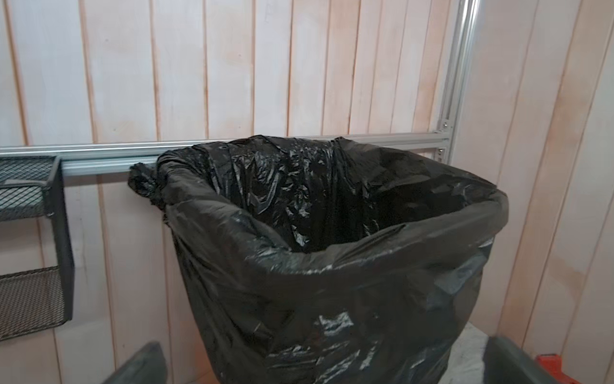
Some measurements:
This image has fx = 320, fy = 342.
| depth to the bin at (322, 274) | 7.5 inches |
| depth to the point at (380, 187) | 18.0 inches |
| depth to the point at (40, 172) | 13.7 inches |
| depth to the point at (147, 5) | 16.5 inches |
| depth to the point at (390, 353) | 10.7 inches |
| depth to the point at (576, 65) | 22.0 inches |
